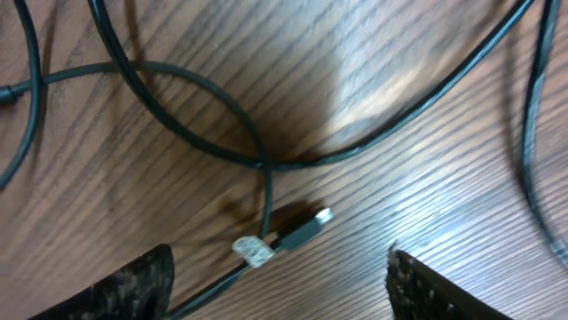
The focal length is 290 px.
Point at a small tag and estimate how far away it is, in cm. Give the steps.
Location: (251, 248)
Opposite edges: (240, 238), (266, 261)
Size in pixels = √((266 - 240)² + (261 - 238)²) = 35 px
True size ≈ 1.7 cm
Distance from the camera = focal length · true size / size in pixels = 290 · 1.7 / 35 = 14.1 cm
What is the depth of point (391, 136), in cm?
13.1
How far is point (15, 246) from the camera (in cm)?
15.4
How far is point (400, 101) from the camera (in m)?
0.126
